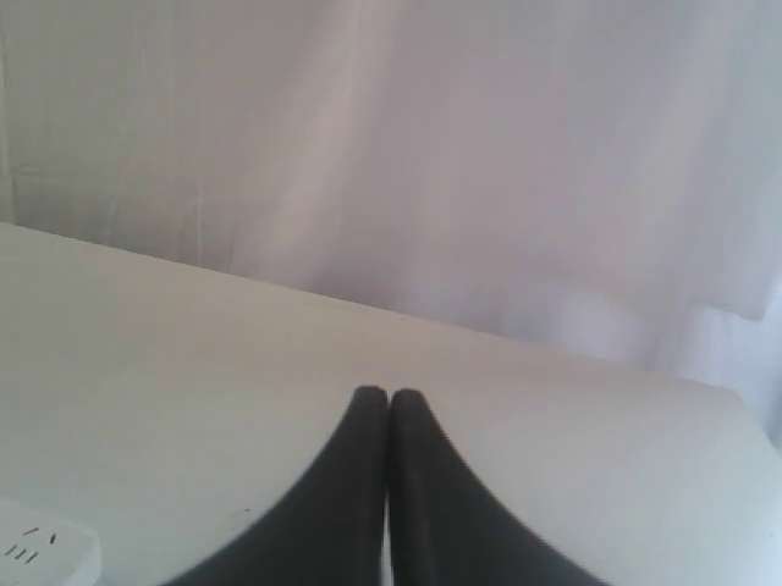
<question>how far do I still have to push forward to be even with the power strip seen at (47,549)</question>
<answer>Approximately 15.0 cm.</answer>
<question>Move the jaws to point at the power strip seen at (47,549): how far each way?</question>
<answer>18.0 cm left and 18.1 cm down.</answer>
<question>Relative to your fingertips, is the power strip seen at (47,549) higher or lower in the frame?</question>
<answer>Lower.</answer>
